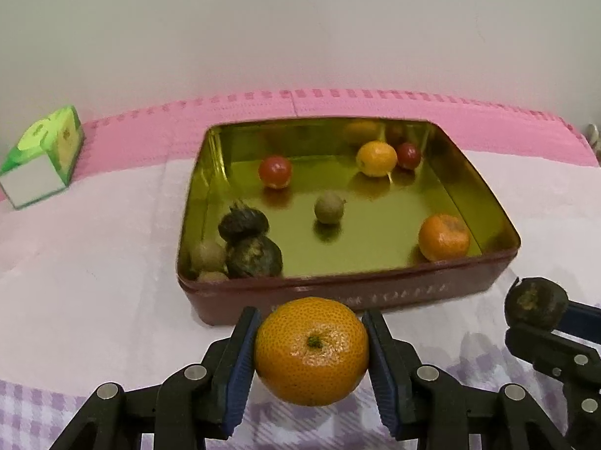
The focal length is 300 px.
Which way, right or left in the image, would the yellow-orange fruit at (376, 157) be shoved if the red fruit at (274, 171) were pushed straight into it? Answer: right
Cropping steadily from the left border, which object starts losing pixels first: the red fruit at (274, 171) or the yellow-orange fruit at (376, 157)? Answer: the red fruit
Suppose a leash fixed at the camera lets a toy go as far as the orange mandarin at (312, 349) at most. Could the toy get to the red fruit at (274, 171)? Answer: no
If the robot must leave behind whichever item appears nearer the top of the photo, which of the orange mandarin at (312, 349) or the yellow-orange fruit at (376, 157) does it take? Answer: the orange mandarin
